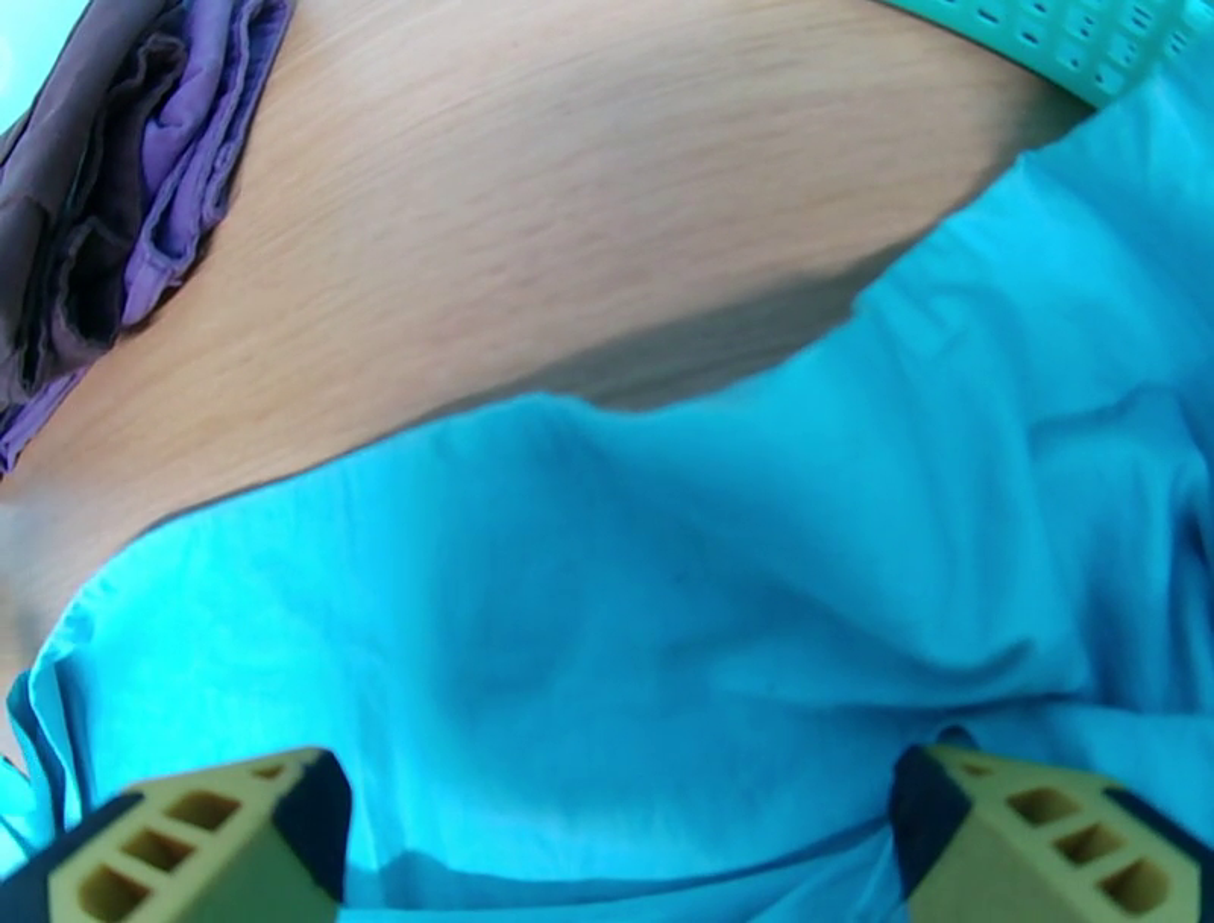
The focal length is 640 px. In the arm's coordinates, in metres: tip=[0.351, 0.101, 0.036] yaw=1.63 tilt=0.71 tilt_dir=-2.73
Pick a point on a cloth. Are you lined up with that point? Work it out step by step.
Cloth: at (616, 665)
Going straight down, the gripper lands at: (670, 759)
Error right in the image ≈ -0.010 m
Error up in the image ≈ 0.018 m
Image right, in the arm's axes = (cos(yaw), sin(yaw)) = (cos(1.63), sin(1.63)) = (-0.059, 0.998)
Image up, in the arm's axes = (-sin(yaw), cos(yaw)) = (-0.998, -0.059)
Move = error right · image right + error up · image up = -0.010 · (-0.059, 0.998) + 0.018 · (-0.998, -0.059) = (-0.017, -0.011) m
Target = tip + move = (0.351, 0.101) + (-0.017, -0.011) = (0.334, 0.090) m
Distance to move = √((-0.017)² + (-0.011)²) = 0.02025 m
Lined up (within 0.02 m)? 0.02025 ≥ 0.02, so no
